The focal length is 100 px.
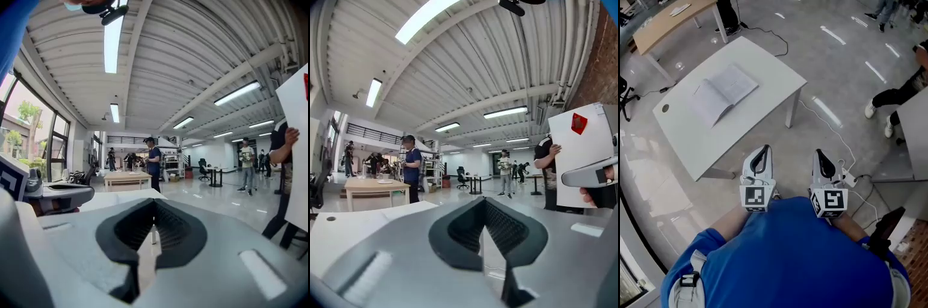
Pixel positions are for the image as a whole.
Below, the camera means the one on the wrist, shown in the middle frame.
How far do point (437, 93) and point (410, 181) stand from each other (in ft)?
7.093

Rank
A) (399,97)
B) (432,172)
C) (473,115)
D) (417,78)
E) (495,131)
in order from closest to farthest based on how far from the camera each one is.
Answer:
1. (417,78)
2. (399,97)
3. (473,115)
4. (495,131)
5. (432,172)

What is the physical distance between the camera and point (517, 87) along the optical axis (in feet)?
5.880

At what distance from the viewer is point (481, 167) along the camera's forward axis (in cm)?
570.8

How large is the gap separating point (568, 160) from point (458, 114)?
2983 millimetres

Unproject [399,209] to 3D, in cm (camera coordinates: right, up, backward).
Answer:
(-46.8, -39.1, -60.3)

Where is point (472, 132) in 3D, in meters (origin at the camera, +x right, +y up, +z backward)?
(0.420, 1.114, -4.983)

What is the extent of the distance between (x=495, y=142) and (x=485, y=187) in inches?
102.57

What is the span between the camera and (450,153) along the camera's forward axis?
655.3cm

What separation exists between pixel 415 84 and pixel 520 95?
99.19 inches

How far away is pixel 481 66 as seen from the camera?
145.0 cm

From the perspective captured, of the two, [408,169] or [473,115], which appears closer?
[408,169]

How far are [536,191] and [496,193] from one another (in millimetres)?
1636

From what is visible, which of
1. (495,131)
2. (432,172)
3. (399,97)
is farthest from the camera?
(432,172)

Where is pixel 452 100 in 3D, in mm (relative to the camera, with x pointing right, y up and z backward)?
(-371, 1508, -2602)

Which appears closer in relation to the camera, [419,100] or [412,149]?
[412,149]

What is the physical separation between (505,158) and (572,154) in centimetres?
289.0

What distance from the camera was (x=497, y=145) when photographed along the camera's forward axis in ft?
18.087

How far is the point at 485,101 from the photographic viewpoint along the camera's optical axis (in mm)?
2389

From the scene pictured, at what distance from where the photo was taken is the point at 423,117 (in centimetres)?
361.9

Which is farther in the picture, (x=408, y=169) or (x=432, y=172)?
(x=432, y=172)

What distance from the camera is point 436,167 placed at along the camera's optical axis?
17.292 ft

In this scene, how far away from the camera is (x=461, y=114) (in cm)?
297.9
